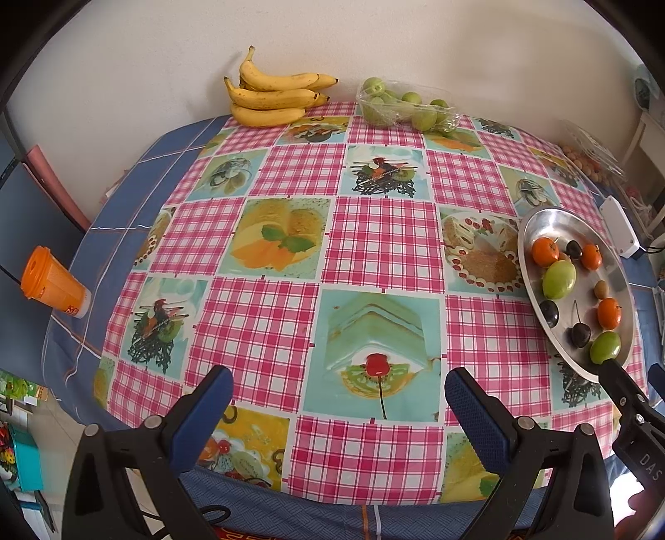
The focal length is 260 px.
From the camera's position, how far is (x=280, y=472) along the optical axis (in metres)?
0.167

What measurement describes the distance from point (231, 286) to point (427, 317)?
197 mm

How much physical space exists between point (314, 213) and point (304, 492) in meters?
0.284

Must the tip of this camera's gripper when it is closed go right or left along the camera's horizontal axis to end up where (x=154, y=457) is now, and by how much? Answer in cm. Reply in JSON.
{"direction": "left", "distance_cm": 5.1}

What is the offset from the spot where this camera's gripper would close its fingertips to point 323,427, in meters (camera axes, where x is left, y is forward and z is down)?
(0.011, 0.054, 0.073)

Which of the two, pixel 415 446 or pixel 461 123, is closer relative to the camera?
pixel 415 446

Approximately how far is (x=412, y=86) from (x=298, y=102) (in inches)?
8.98

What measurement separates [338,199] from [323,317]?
15.0 centimetres

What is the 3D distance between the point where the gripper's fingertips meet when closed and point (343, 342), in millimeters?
87

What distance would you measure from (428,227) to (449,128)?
226 millimetres

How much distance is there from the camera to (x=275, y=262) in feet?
0.856

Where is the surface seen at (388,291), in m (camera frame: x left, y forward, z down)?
(-0.048, 0.235, 0.000)

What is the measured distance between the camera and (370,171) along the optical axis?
0.315 metres

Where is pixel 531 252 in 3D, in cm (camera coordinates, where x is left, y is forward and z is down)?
(-22.7, 23.2, -4.6)

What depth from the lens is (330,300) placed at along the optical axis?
23.5 centimetres

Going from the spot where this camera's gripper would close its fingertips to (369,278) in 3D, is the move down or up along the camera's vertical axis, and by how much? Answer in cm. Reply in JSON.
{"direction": "up", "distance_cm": 4.8}

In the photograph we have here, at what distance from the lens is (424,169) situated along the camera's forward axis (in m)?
0.310

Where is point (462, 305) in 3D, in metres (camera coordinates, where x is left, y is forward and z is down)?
(-0.120, 0.223, 0.012)

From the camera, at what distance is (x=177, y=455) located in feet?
0.182

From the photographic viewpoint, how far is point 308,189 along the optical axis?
30.7cm

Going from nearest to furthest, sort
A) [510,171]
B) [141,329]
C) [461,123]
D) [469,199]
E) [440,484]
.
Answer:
[440,484], [141,329], [469,199], [510,171], [461,123]

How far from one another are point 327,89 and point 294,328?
1.611 ft

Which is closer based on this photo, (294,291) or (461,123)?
(294,291)

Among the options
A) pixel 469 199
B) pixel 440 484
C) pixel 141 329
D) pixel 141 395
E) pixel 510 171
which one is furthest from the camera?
pixel 510 171

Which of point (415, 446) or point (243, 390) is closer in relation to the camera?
point (415, 446)

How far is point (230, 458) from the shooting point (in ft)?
0.569

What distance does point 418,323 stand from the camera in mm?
219
